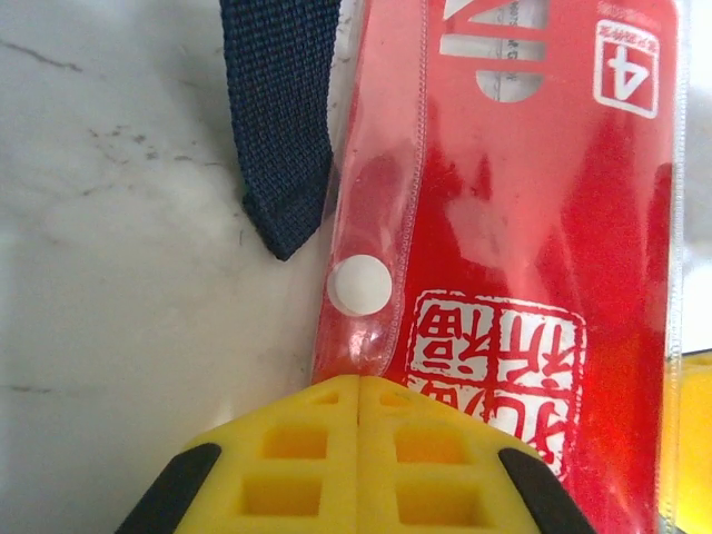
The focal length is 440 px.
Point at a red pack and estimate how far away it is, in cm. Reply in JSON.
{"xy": [497, 275], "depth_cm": 9.4}
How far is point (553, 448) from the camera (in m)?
0.09
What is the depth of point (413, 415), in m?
0.07
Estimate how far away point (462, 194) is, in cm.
9.6
